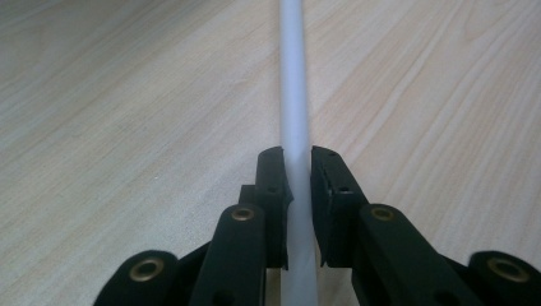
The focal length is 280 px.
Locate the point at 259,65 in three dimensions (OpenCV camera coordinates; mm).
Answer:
(-6, -45, 143)

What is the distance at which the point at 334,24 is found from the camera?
0.16 meters

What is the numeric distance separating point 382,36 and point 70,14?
0.18 meters

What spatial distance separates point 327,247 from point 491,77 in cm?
13.7

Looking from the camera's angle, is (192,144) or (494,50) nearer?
(192,144)

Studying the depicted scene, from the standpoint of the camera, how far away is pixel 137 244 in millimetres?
104

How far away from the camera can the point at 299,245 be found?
87mm

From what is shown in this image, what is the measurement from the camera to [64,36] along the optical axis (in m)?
0.15

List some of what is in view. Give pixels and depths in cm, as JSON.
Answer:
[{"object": "rod", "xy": [291, 77], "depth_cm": 12.6}]

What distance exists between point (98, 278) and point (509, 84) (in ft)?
0.68

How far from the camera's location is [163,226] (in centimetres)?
10.7

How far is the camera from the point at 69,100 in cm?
13.1

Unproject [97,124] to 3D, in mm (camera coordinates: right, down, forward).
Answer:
(-79, -13, 126)

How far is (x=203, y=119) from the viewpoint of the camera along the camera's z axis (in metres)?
0.13

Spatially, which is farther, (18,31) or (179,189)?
(18,31)

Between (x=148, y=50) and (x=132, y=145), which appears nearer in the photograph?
(x=132, y=145)

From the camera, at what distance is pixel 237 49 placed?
147 millimetres

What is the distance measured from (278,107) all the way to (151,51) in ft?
0.25
